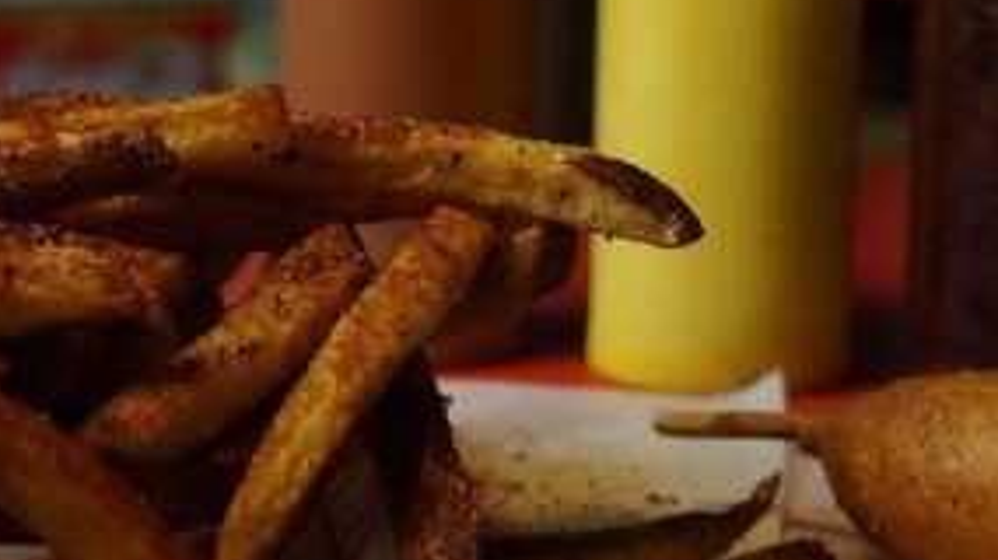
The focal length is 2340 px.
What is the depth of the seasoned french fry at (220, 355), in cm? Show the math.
Edge pixels: (118, 458), (361, 245)
Physical size ≈ 4.4 cm
Apparent size = sqrt((361 - 118)^2 + (458 - 245)^2) = 323 px
Distance from the camera = focal length * physical size / apparent size = 2340 * 4.4 / 323 = 31.9 cm
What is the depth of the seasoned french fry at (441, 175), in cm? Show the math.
Edge pixels: (239, 172), (699, 219)
Physical size ≈ 6.9 cm
Apparent size = sqrt((699 - 239)^2 + (219 - 172)^2) = 462 px
Distance from the camera = focal length * physical size / apparent size = 2340 * 6.9 / 462 = 34.9 cm
